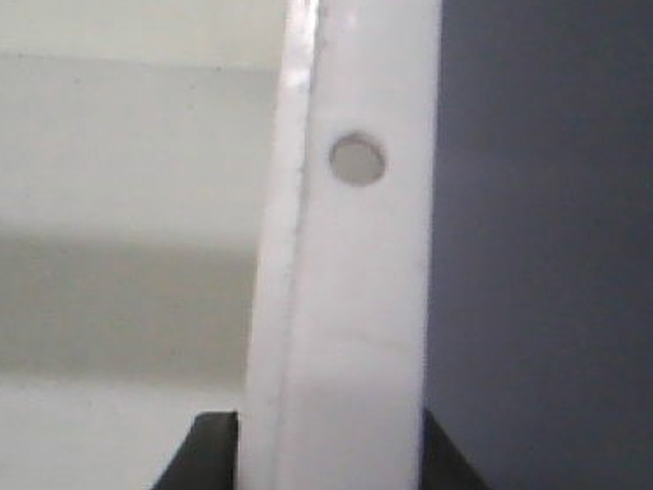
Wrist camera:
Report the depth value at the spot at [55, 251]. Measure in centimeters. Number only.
40.1
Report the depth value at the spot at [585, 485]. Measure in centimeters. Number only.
97.1
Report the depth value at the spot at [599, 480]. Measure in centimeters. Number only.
97.2
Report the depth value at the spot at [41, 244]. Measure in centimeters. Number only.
40.4
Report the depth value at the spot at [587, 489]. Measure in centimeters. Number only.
97.0
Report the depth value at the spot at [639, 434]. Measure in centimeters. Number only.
98.0
